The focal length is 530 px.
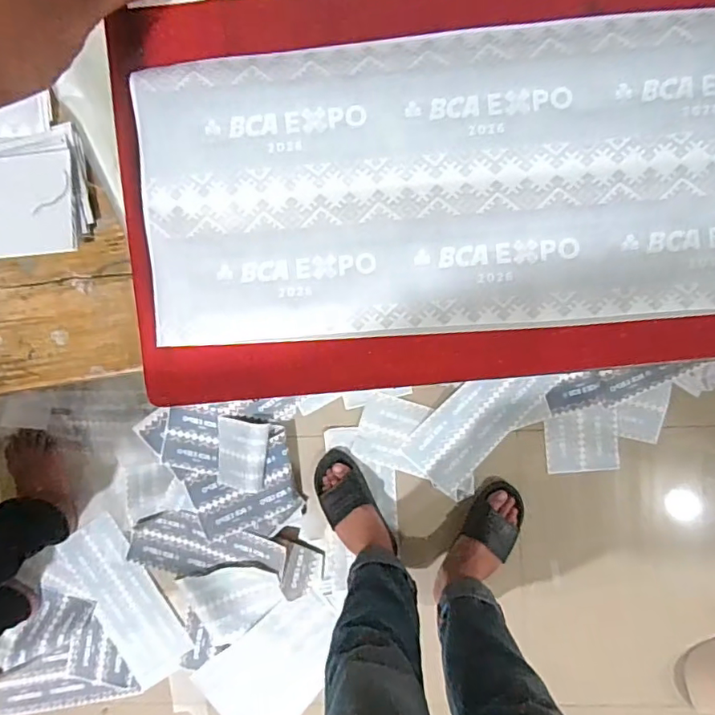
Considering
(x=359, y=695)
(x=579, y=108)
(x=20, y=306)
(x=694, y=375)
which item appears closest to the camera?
(x=579, y=108)

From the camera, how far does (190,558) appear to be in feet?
3.895

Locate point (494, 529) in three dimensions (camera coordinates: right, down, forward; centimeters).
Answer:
(28.4, 35.3, 106.8)

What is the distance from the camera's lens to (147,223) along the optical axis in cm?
29.0

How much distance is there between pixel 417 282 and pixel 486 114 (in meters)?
0.091

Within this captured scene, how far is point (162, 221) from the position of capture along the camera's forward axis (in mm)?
289

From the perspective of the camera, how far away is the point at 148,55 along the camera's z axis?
28.9cm

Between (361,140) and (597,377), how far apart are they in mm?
935

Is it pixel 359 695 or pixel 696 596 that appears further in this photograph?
pixel 696 596

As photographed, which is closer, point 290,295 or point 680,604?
point 290,295

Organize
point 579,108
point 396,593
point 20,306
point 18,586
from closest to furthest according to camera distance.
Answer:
1. point 579,108
2. point 20,306
3. point 396,593
4. point 18,586

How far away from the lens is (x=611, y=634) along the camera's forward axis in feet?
3.520

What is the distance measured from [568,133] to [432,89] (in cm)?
7.2

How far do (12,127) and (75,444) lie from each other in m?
0.931

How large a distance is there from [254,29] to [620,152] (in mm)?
201

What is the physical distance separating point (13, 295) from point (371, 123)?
0.323 meters

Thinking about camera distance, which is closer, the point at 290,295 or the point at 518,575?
the point at 290,295

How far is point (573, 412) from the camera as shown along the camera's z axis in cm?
107.2

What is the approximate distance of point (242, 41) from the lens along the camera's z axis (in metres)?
0.287

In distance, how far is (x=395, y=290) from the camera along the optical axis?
27.4cm

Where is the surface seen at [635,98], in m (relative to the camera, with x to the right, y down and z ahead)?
(0.139, -0.129, 0.256)

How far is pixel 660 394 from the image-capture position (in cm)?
104.5

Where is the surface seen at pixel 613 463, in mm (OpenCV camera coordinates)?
(541, 224, 1080)
